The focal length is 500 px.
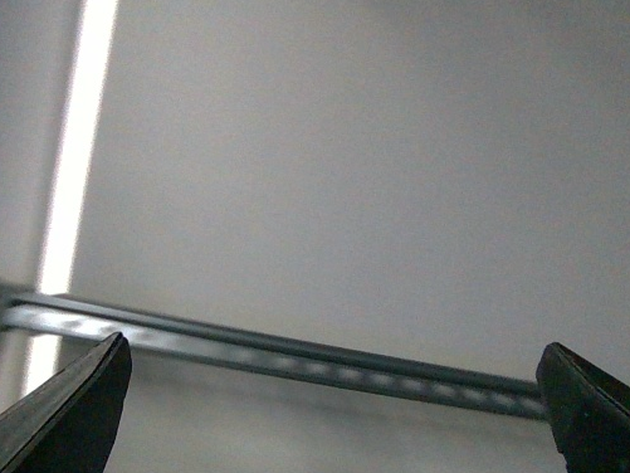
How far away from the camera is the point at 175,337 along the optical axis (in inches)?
27.93

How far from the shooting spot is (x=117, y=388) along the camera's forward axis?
89 millimetres

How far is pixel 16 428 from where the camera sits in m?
0.07

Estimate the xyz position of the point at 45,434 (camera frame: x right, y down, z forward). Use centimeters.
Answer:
(-3.8, 2.8, 6.7)

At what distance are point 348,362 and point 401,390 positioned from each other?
10.4 cm

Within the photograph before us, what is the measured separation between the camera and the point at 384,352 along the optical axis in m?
0.84

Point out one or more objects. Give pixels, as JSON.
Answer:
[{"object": "hanger bar", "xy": [259, 355]}, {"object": "bright light strip", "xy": [83, 141]}]

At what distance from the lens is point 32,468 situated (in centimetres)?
6.4

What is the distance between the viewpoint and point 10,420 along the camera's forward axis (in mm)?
69

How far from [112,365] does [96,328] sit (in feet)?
2.20

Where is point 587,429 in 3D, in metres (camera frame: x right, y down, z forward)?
(0.046, 0.033, 0.085)

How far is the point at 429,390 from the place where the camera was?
81.0 cm

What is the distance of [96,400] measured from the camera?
0.08 meters
